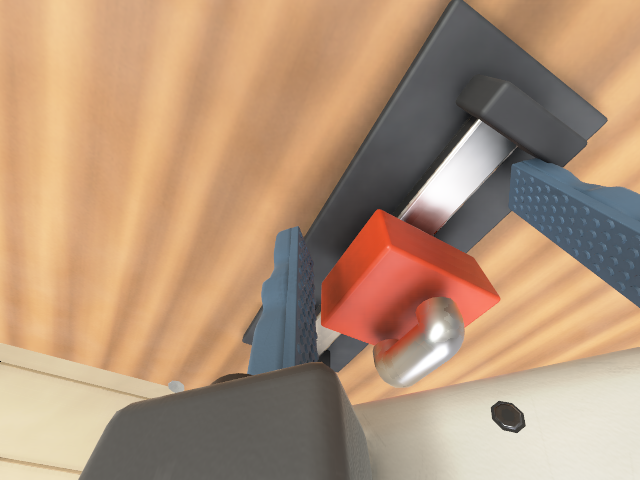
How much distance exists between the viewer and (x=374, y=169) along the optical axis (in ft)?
0.465

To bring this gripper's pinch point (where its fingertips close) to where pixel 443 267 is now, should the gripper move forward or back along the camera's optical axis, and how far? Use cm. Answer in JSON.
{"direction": "back", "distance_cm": 2.1}

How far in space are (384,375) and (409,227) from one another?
0.210 ft

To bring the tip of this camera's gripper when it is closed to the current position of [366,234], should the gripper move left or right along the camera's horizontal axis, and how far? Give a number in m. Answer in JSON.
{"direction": "right", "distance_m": 0.027}

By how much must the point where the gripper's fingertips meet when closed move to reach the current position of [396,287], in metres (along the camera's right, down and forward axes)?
(0.038, 0.018, -0.019)

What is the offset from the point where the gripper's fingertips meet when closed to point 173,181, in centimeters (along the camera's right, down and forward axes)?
(-7.5, -3.4, 2.0)

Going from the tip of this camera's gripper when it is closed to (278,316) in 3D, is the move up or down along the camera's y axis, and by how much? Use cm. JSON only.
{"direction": "down", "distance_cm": 2.2}

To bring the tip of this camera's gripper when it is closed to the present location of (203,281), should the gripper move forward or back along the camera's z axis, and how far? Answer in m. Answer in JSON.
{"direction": "forward", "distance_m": 0.064}

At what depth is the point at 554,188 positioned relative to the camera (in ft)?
0.325

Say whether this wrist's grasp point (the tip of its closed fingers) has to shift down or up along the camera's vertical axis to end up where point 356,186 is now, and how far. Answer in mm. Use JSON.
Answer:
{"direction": "up", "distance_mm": 29}

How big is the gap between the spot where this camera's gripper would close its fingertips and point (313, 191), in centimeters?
3.6

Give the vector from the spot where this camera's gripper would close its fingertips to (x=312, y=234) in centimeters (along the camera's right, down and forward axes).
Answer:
(0.2, -0.5, 2.9)

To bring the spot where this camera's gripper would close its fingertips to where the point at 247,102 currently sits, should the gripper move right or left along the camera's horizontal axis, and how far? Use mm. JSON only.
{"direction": "left", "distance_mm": 28}

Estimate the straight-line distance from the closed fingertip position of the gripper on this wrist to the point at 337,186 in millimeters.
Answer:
36

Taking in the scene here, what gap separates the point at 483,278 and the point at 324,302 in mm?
74

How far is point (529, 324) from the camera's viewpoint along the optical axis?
8.61 inches

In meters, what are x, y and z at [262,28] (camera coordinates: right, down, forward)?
(-0.024, -0.087, 0.117)

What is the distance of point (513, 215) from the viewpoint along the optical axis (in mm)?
164

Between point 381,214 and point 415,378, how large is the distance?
6.7 centimetres

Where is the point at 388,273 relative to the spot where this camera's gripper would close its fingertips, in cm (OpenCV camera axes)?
(3.3, 1.2, -2.3)
